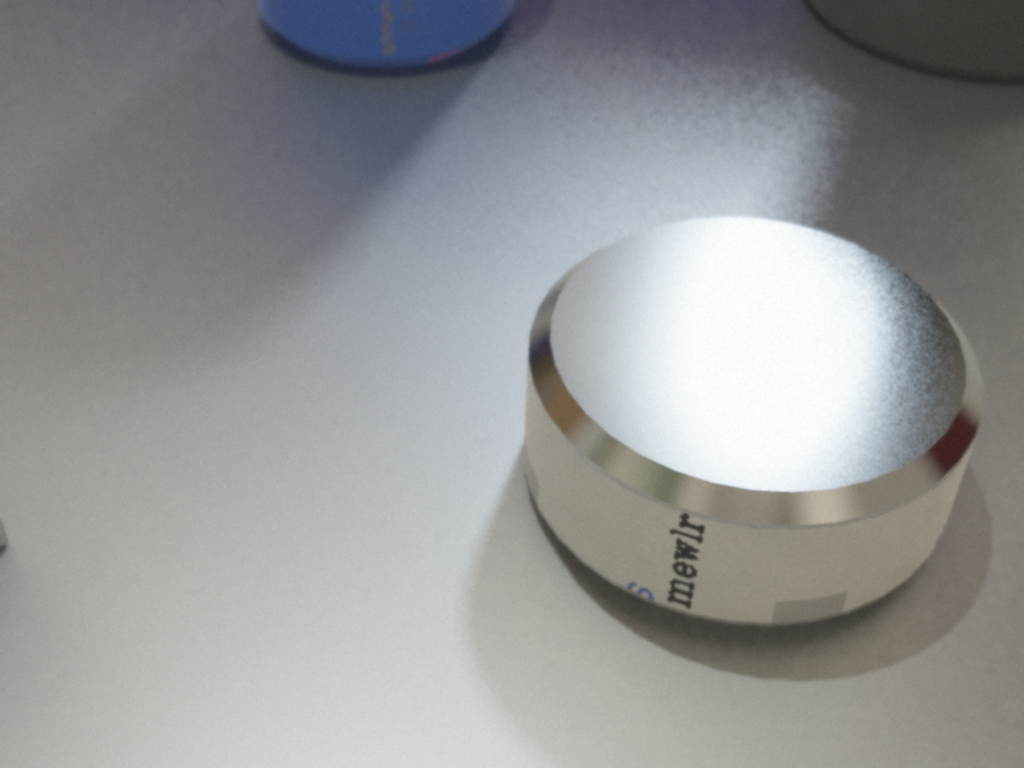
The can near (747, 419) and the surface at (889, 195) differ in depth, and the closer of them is the can near (747, 419).
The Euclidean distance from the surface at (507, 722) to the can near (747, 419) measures 2.6 inches.
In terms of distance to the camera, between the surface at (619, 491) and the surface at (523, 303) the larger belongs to the surface at (523, 303).
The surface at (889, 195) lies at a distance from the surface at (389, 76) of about 5.5 inches.
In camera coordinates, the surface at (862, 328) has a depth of 10.6 inches.
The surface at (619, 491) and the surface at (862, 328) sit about 2.4 inches from each other.
